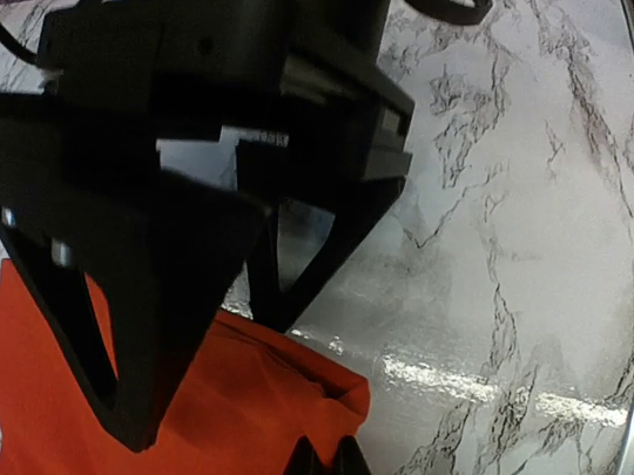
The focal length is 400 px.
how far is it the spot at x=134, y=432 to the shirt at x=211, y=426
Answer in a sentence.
The actual distance between the spot at x=134, y=432 and the shirt at x=211, y=426 is close to 6.9 centimetres.
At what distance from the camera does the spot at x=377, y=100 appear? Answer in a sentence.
The distance from the camera to the spot at x=377, y=100 is 8.7 centimetres.
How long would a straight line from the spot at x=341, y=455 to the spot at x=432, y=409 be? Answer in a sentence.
In the real scene, the spot at x=341, y=455 and the spot at x=432, y=409 are separated by 8.7 centimetres, point to point.
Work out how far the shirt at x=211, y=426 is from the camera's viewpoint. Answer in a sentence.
From the look of it, the shirt at x=211, y=426 is 14.9 centimetres from the camera.
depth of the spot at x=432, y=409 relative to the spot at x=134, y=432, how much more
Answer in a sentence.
The depth gap between the spot at x=134, y=432 and the farther spot at x=432, y=409 is 6.5 centimetres.
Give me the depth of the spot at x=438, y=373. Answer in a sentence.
Relative to the camera, the spot at x=438, y=373 sits at a depth of 15.5 centimetres.
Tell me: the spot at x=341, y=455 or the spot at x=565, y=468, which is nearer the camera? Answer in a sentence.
From the camera's viewpoint, the closer of the spot at x=341, y=455 and the spot at x=565, y=468 is the spot at x=341, y=455.
